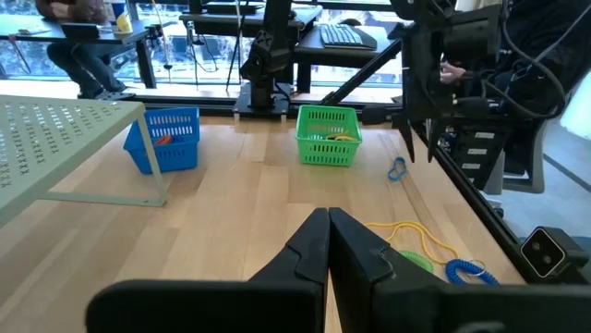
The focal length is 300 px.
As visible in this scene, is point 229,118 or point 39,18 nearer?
point 229,118

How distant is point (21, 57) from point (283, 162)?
3423mm

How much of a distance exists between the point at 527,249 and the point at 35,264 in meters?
0.57

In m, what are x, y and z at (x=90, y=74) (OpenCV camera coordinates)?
(-1.649, -0.753, 2.353)

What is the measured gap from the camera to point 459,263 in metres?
0.35

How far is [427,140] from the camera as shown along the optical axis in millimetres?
630

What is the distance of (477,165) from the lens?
2.468ft

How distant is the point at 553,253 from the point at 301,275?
0.39m

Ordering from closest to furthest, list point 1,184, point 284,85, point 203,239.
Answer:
point 1,184
point 203,239
point 284,85

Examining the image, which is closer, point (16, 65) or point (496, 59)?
point (496, 59)

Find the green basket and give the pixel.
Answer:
[328,134]

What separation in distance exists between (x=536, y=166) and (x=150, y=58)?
2.28 meters

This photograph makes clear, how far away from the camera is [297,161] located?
21.49 inches

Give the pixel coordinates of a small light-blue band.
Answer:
(397, 166)

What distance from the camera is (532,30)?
40.62 inches

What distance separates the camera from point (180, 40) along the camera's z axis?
2.46 meters

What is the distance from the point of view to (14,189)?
21.2 centimetres

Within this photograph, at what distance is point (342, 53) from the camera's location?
1019 millimetres

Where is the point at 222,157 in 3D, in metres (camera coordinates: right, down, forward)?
(-0.139, -0.021, 0.546)

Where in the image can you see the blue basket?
(167,139)
